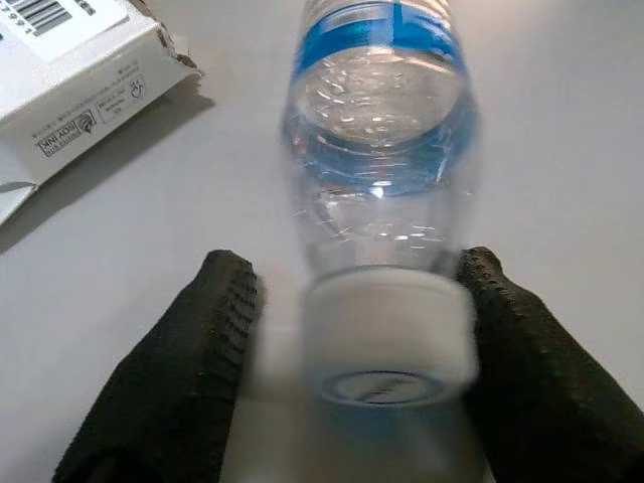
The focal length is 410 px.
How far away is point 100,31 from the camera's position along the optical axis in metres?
0.121

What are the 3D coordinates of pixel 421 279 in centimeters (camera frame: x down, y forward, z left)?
(0.8, 7.2, -1.7)

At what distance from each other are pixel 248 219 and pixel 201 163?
0.032m

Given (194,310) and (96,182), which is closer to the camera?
(194,310)

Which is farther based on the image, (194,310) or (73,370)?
(73,370)

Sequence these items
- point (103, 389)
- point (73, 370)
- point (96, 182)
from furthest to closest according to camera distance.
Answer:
point (96, 182)
point (73, 370)
point (103, 389)

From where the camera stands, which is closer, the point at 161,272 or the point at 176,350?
the point at 176,350

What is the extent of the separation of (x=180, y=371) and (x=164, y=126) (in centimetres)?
11.1

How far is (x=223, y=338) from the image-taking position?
71 millimetres

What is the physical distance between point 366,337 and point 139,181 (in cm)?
10.2

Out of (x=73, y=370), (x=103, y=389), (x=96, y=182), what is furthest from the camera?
(x=96, y=182)

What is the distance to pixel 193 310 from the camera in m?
0.072

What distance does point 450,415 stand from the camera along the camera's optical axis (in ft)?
0.275

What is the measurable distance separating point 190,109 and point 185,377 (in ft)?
0.384

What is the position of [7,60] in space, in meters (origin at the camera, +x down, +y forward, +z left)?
(-0.048, 0.111, 0.086)

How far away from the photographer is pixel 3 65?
0.362 feet

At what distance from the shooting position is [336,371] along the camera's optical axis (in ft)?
0.226

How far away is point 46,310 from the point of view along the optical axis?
0.106m

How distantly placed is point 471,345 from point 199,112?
124 millimetres

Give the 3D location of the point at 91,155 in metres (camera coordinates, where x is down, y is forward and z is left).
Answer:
(-0.027, 0.138, 0.079)

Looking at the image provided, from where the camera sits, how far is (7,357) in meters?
0.098

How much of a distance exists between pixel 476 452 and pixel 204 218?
0.092 meters

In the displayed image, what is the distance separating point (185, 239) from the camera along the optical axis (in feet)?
0.386
